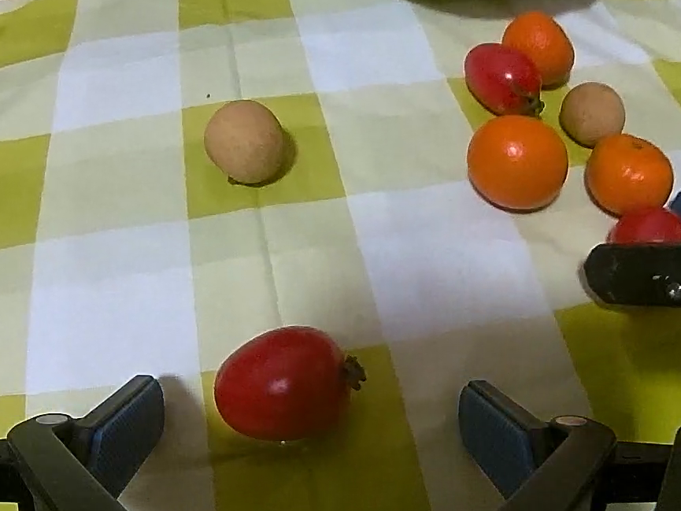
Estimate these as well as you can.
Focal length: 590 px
To pick up the red fruit at <287, 384>, how wide is it across? No need to be exact. Write numbers in words.
Answer: Thirty-one millimetres.
